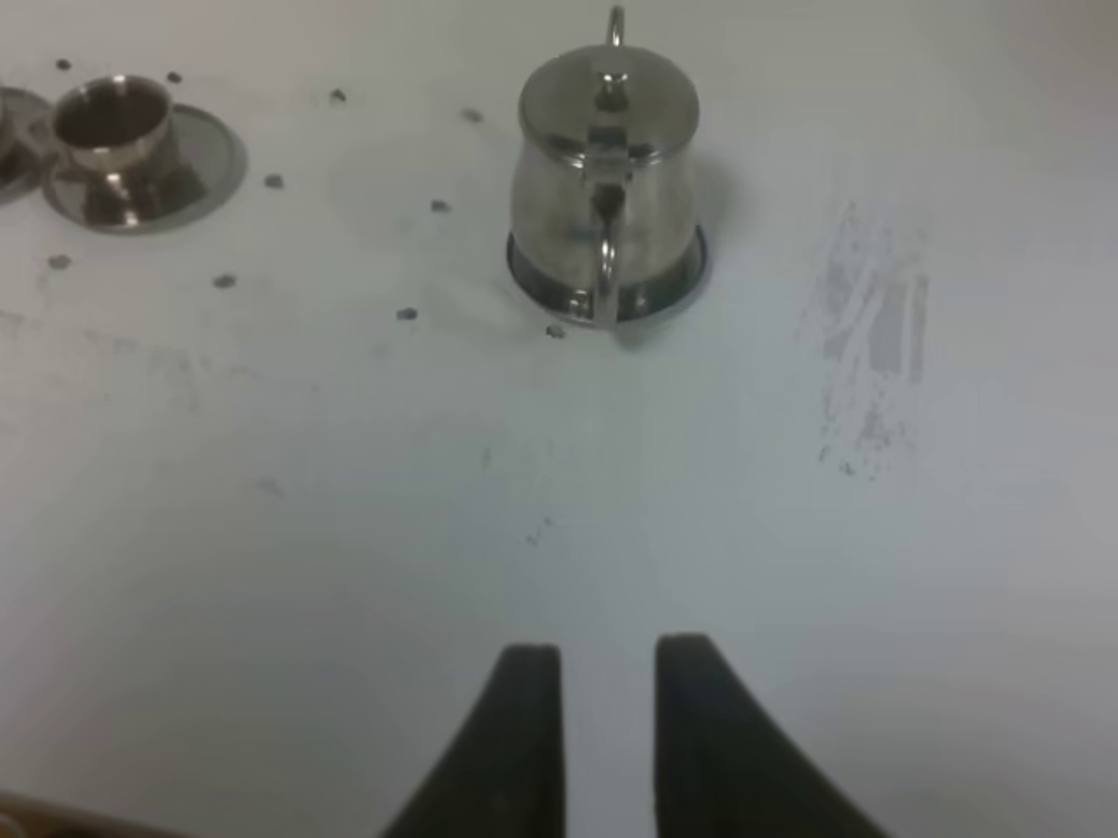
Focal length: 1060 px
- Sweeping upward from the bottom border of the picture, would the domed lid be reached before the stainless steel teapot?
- no
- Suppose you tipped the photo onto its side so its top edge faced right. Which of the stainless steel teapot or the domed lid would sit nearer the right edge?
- the domed lid
